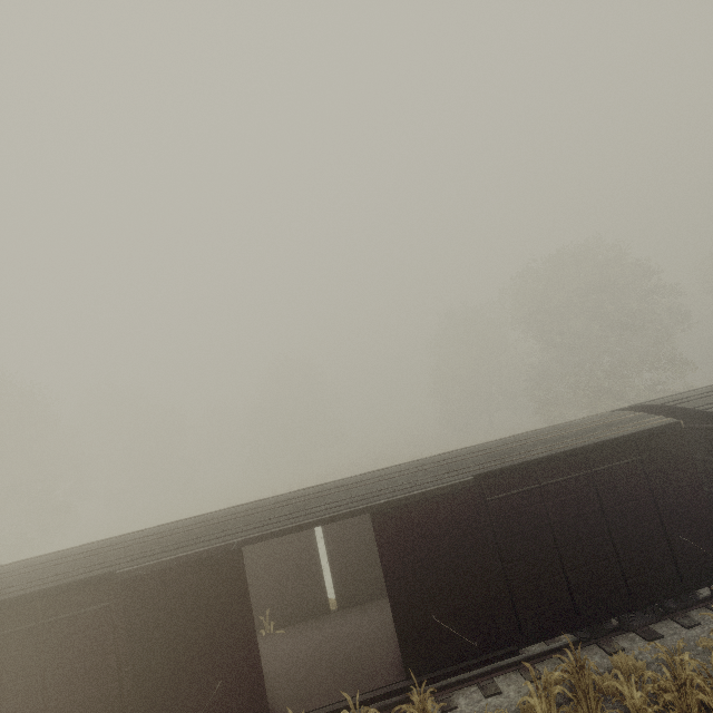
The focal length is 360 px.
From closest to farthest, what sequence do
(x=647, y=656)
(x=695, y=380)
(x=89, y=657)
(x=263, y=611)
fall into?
1. (x=89, y=657)
2. (x=647, y=656)
3. (x=263, y=611)
4. (x=695, y=380)

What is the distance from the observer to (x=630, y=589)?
7.94 m

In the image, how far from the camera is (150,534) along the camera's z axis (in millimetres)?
8438

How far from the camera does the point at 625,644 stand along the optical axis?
8477 millimetres

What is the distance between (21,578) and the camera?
755cm

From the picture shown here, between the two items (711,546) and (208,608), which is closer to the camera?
(208,608)

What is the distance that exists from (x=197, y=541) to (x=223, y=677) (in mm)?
2553

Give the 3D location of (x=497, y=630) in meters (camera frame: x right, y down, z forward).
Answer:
(2.99, 5.81, 7.57)

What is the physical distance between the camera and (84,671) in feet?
22.4

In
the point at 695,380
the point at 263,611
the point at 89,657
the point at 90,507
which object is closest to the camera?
the point at 89,657

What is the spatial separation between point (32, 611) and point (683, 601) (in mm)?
14237

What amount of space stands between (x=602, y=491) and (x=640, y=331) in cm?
2575

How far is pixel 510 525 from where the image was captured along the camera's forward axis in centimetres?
798

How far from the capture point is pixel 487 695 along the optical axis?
790 centimetres

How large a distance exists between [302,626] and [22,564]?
7.10m

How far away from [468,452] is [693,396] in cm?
691

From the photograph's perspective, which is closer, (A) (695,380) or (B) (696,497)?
(B) (696,497)

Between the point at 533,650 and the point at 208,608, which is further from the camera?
the point at 533,650

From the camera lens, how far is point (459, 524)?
7863 mm

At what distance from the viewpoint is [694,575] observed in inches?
321
